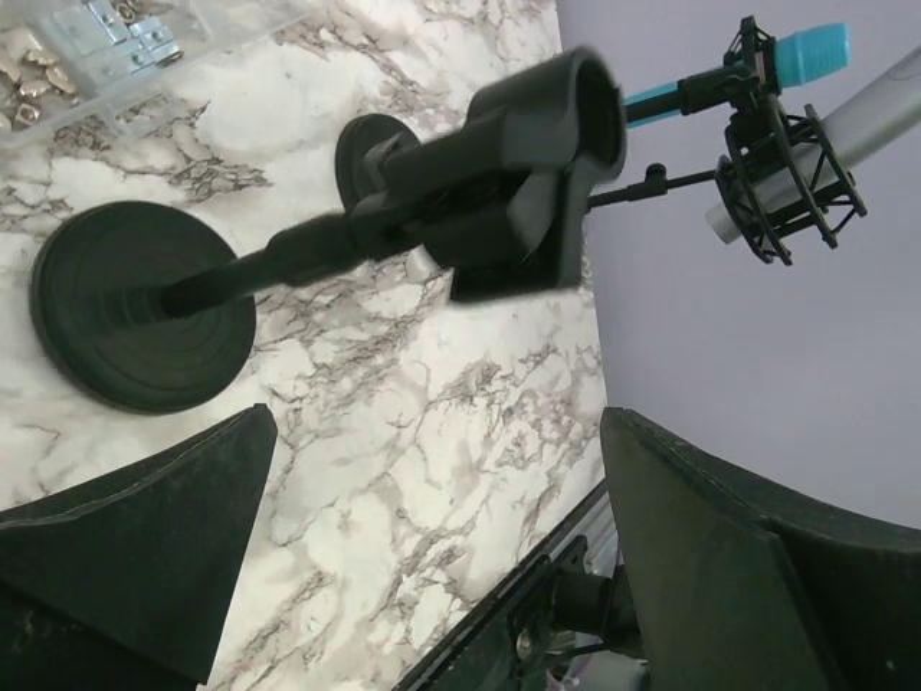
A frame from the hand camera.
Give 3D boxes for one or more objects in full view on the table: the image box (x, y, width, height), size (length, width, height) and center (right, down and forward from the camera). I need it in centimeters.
- black microphone stand: [30, 49, 596, 364], [29.7, 10.2, 24.1], [-2.2, -7.7, 29.8] cm

